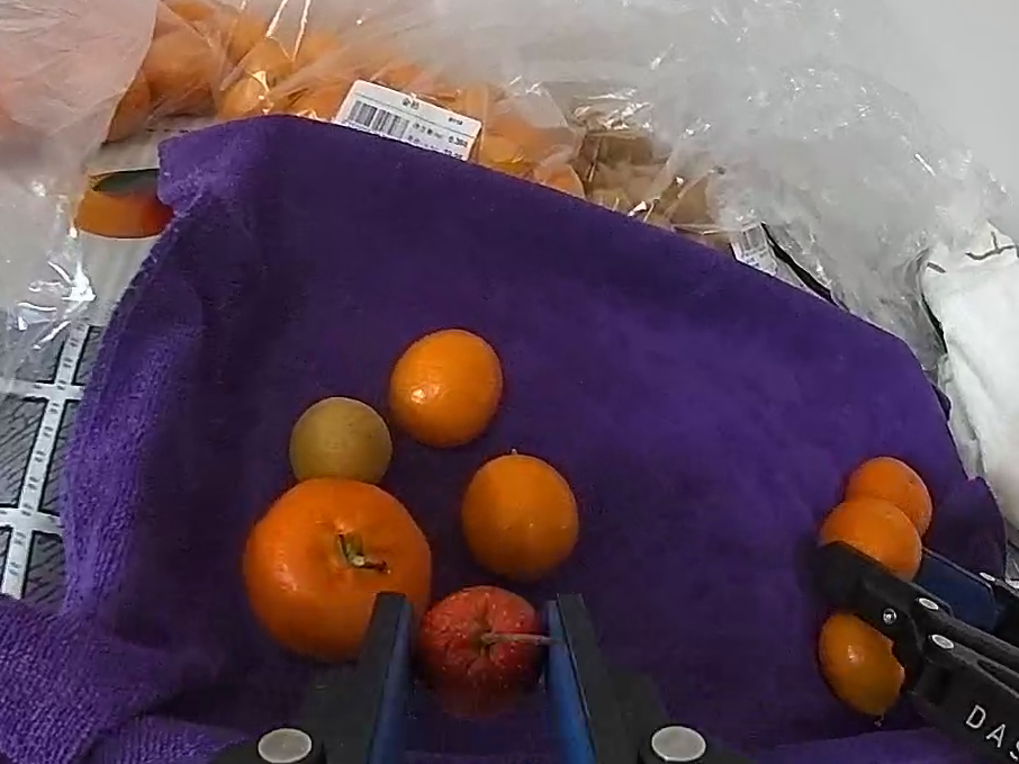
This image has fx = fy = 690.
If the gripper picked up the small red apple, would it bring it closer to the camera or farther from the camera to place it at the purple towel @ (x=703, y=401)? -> farther
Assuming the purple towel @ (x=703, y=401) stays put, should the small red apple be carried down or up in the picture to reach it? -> up
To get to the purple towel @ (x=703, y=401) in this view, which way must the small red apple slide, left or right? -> right
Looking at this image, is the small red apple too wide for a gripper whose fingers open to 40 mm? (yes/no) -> no
